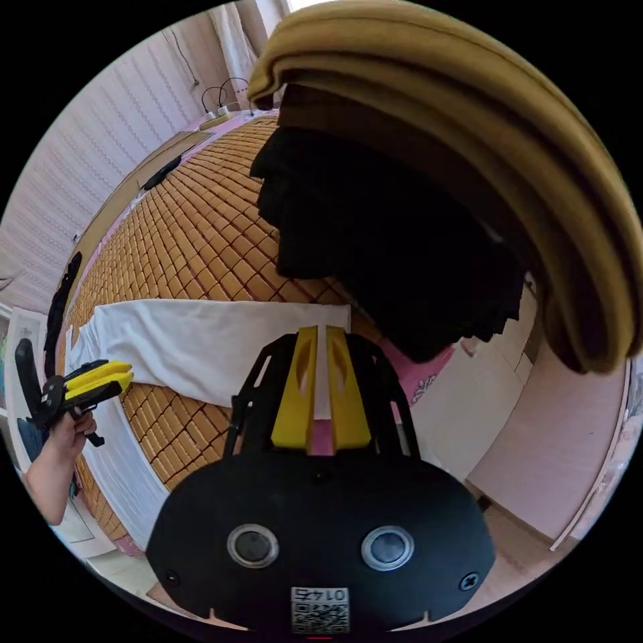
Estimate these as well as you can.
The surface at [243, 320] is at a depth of 19.5 centimetres.
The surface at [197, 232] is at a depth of 24.7 centimetres.
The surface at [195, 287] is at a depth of 21.7 centimetres.
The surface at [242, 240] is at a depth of 22.6 centimetres.
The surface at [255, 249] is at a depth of 22.0 centimetres.
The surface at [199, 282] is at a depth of 21.9 centimetres.
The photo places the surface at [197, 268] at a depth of 22.5 centimetres.
